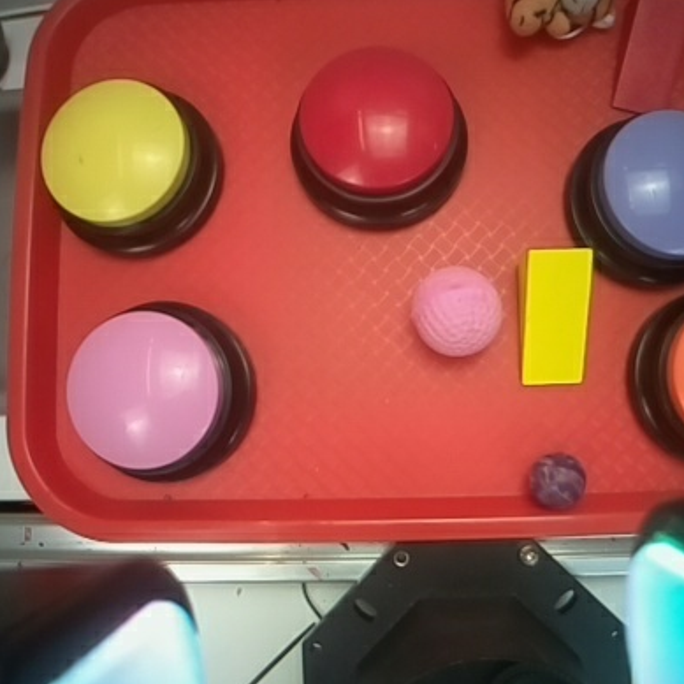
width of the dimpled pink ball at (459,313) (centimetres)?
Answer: about 4.1 cm
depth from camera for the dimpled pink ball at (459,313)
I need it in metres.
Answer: about 0.250 m
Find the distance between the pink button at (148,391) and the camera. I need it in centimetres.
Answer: about 24.4 cm
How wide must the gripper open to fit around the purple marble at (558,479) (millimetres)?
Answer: about 26 mm
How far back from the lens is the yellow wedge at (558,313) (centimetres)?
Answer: about 26.8 cm
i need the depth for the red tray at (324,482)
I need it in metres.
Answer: about 0.278 m
